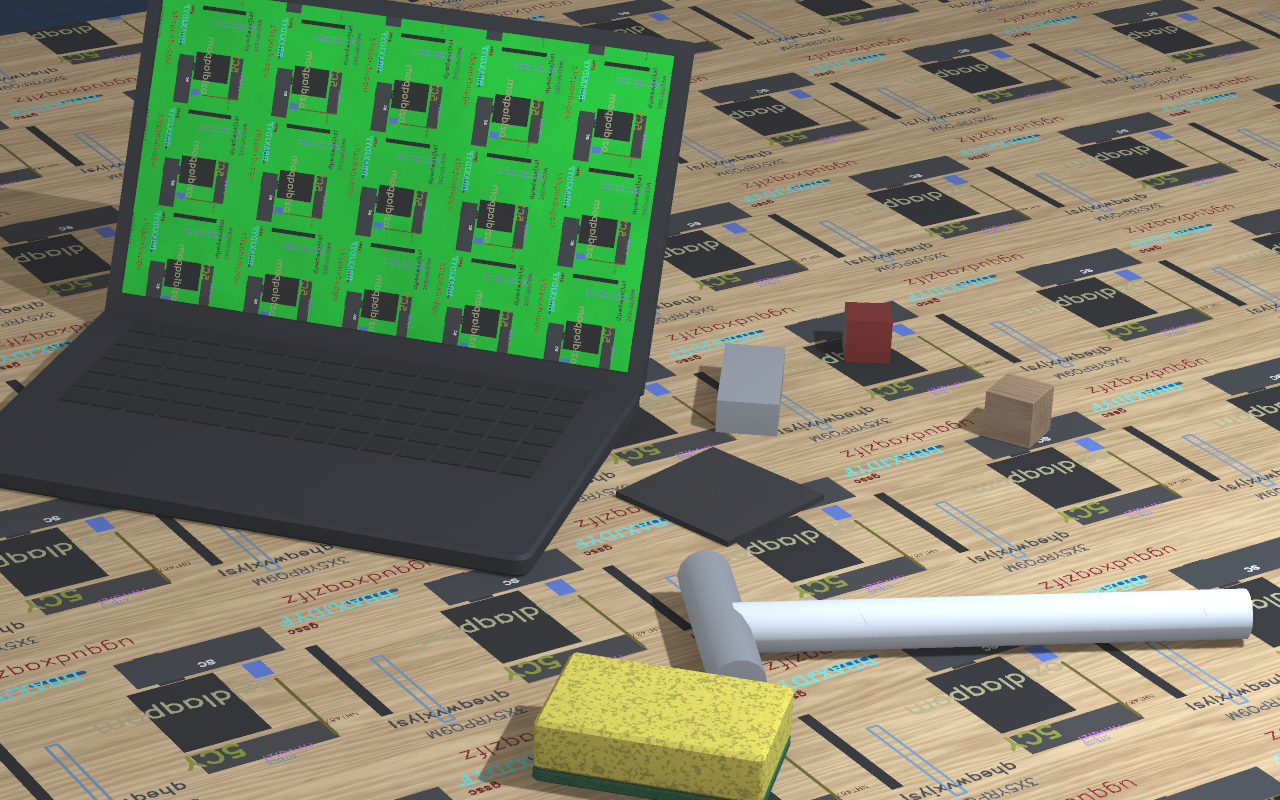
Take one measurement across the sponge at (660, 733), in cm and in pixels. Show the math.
True size: about 11.4 cm
Endpoints: (538, 714), (786, 753)
Apparent size = sqrt((786 - 538)^2 + (753 - 714)^2) = 251 px
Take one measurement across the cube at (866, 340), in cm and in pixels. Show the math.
True size: about 3.3 cm
Endpoints: (866, 362), (868, 303)
Apparent size = sqrt((868 - 866)^2 + (362 - 303)^2) = 59 px
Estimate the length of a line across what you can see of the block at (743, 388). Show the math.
True size: about 3.4 cm
Endpoints: (719, 387), (781, 392)
Apparent size = sqrt((781 - 719)^2 + (392 - 387)^2) = 62 px
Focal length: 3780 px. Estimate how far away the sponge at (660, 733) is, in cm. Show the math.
Depth = focal length * true size / apparent size = 3780 * 11.4 / 251 = 171.7 cm
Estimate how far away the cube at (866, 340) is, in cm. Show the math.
Depth = focal length * true size / apparent size = 3780 * 3.3 / 59 = 211.4 cm
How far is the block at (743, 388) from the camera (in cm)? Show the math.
Depth = focal length * true size / apparent size = 3780 * 3.4 / 62 = 207.3 cm
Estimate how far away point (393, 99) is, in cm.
208.6
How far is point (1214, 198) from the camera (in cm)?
237.8
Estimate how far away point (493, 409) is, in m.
2.026
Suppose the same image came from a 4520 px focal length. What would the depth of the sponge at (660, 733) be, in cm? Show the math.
Depth = focal length * true size / apparent size = 4520 * 11.4 / 251 = 205.3 cm
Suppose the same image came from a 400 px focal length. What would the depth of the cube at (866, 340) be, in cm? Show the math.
Depth = focal length * true size / apparent size = 400 * 3.3 / 59 = 22.4 cm
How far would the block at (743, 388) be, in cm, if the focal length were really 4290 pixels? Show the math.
Depth = focal length * true size / apparent size = 4290 * 3.4 / 62 = 235.3 cm
